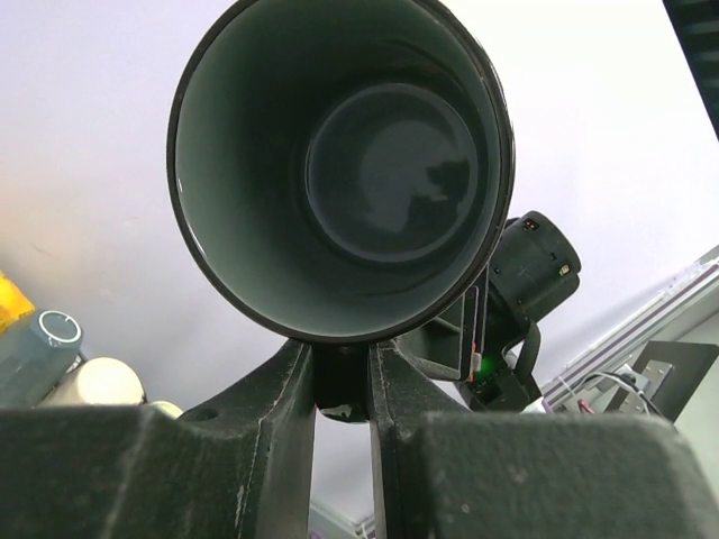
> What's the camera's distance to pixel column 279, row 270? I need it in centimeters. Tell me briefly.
In this image, the depth of pixel column 279, row 270 is roughly 13cm.
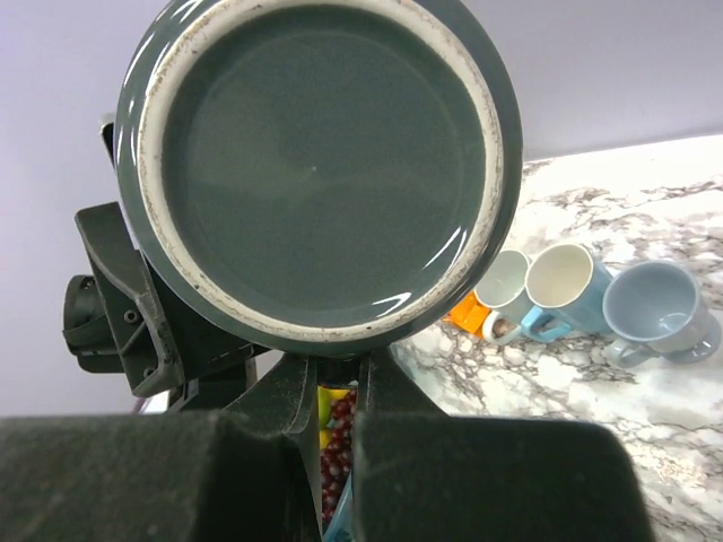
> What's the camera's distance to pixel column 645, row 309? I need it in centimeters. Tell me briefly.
In this image, the depth of pixel column 645, row 309 is roughly 47cm.
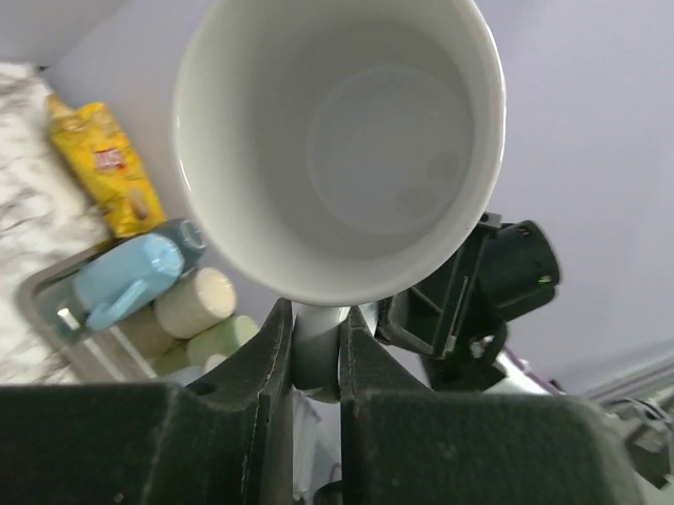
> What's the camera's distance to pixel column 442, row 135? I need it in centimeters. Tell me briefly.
In this image, the depth of pixel column 442, row 135 is roughly 14cm.
